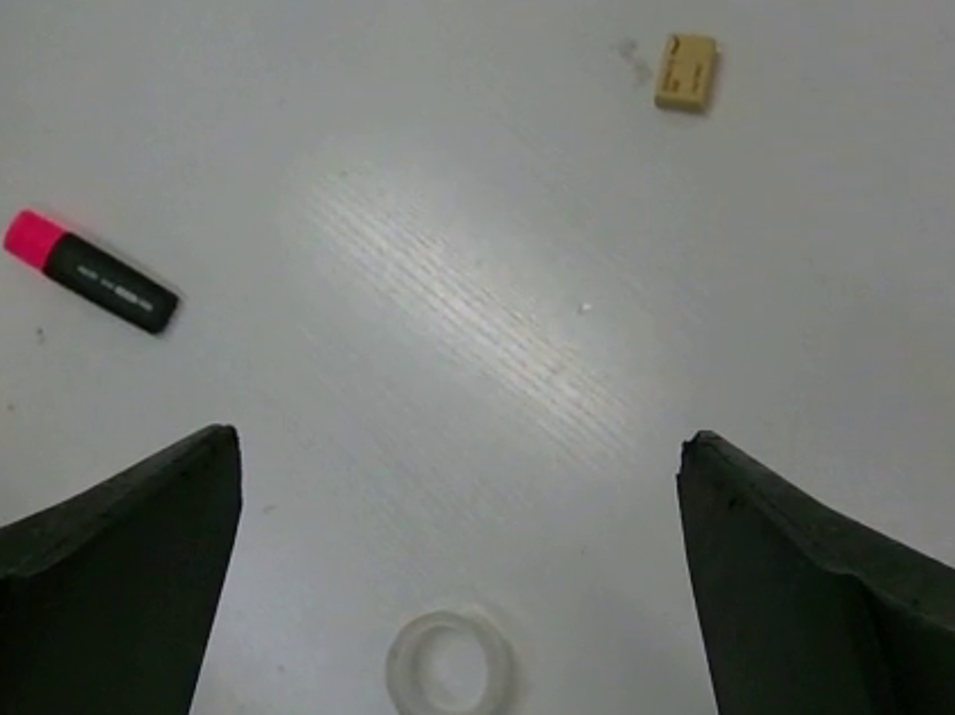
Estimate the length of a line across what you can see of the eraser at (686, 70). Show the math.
Real span ≈ 3.6 cm
Endpoints: (680, 111), (693, 35)
Span in the image = √((693 - 680)² + (111 - 35)²) = 77 px
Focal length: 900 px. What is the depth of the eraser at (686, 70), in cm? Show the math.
Distance from the camera = focal length · real span / span in the image = 900 · 3.6 / 77 = 42.1 cm
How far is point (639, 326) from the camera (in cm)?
40.1
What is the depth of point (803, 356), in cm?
38.3
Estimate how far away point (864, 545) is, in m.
0.095
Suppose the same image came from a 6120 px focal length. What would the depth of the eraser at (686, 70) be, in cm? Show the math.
Distance from the camera = focal length · real span / span in the image = 6120 · 3.6 / 77 = 286.1 cm
